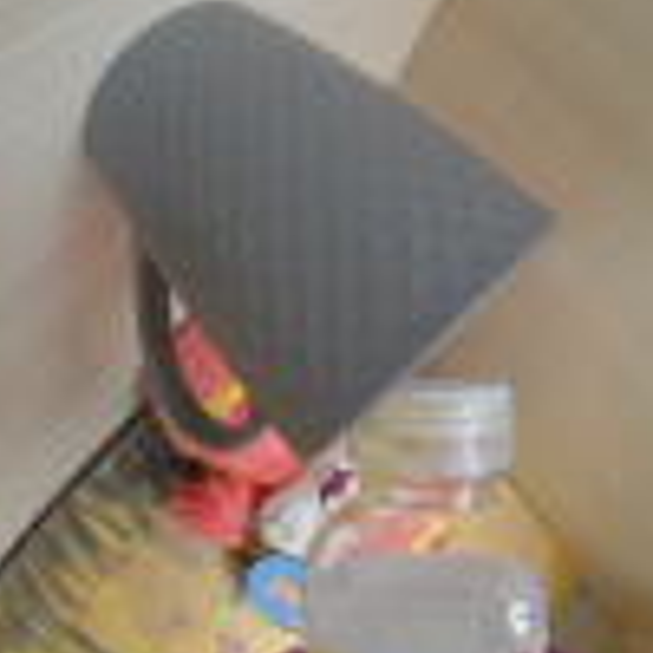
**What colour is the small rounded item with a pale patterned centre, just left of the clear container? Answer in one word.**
Blue

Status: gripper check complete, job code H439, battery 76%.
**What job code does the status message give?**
H439

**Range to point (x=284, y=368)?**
11.6 centimeters.

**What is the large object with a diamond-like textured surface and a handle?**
A mug

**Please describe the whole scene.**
A tilted mug with a quilted texture fills much of the view, in front of pale wood-look panels. Below it are a clear container with a lid, some pinkish-red items and a few other small things. They sit on or near a patterned yellow and dark surface, and the picture is rather blurry.

